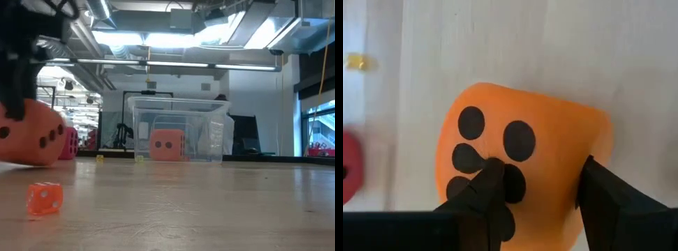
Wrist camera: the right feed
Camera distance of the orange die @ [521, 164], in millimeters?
~95 mm
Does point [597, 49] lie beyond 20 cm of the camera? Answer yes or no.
No
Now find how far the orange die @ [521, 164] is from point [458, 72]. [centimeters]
~13.9 cm
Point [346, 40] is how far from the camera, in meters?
~0.241 m
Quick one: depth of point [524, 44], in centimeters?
~18.8 cm
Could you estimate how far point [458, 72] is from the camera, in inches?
~8.2 in
